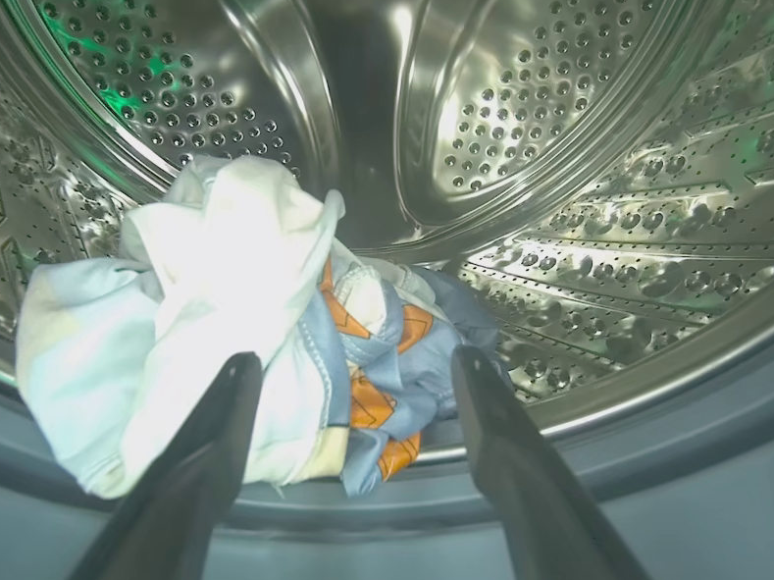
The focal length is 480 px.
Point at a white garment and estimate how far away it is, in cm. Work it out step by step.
Location: (136, 322)
Edge pixels: (18, 327), (293, 327)
Apparent size = 293 − 18 = 275 px
True size ≈ 8.2 cm
Depth = focal length × true size / apparent size = 480 × 8.2 / 275 = 14.3 cm
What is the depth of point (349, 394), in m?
0.157
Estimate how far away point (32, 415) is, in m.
0.132
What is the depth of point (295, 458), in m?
0.143
